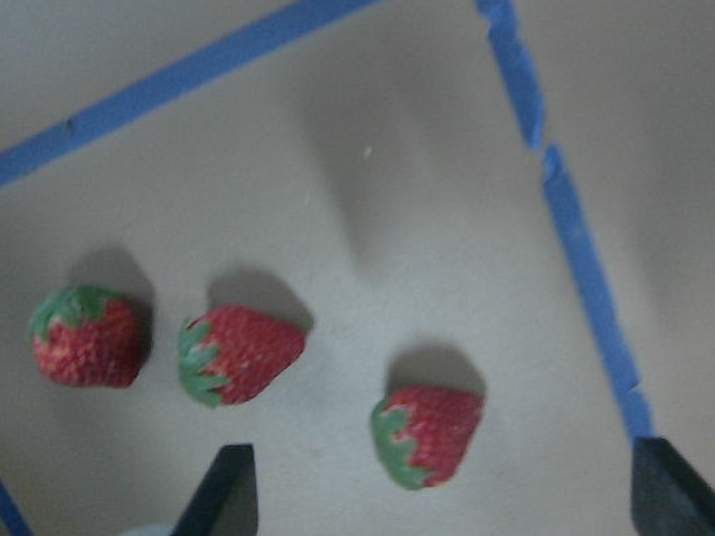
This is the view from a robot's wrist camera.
Alignment to the strawberry at (235, 350), two components please: lateral and vertical.
A) right 6 cm and up 2 cm
B) left 6 cm and up 2 cm
=> B)
In the approach direction, what's the distance between the fingertips and the strawberry at (235, 350)?
A) 3 cm
B) 5 cm
C) 7 cm
D) 2 cm
=> A)
